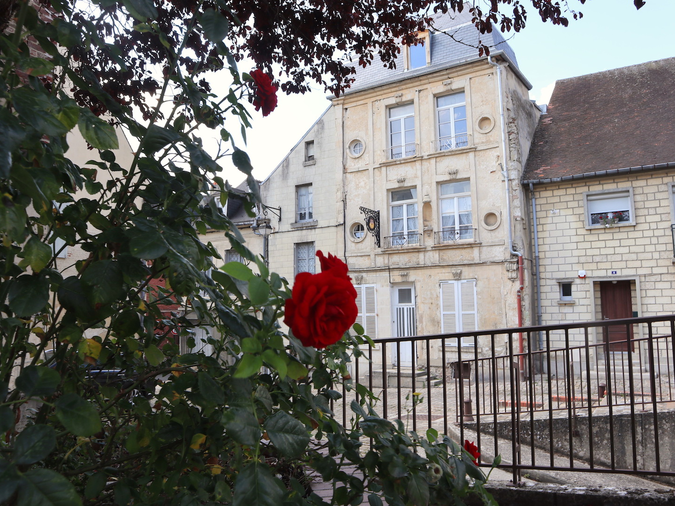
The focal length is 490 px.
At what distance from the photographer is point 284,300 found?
0.86 metres

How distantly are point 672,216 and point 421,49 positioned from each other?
9.71 metres

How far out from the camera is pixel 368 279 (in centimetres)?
1687

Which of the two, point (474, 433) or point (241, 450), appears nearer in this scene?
point (241, 450)

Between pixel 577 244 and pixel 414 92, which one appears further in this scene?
pixel 414 92

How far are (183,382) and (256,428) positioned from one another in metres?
0.24

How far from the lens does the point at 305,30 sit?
3776 mm

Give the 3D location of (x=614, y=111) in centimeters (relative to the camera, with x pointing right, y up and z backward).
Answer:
(928, 475, -1632)

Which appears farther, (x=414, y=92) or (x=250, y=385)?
(x=414, y=92)

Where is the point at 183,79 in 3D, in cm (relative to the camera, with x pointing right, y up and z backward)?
(-38, 42, -120)

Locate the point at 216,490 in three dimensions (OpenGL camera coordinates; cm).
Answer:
(-24, -47, -96)

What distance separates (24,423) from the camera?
244 centimetres

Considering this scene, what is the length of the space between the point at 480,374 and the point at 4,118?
1419 cm

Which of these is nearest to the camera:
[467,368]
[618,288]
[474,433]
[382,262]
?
[474,433]

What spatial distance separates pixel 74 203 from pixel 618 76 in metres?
20.5

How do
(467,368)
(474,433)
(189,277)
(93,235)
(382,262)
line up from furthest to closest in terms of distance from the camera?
(382,262), (467,368), (474,433), (93,235), (189,277)

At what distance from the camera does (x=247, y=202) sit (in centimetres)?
131

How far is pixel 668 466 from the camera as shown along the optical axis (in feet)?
20.3

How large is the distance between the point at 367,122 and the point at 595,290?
370 inches

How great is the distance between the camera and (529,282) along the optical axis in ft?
48.3

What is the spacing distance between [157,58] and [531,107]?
654 inches

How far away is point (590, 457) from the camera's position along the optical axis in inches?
112

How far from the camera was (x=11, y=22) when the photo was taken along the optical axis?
6.63 feet
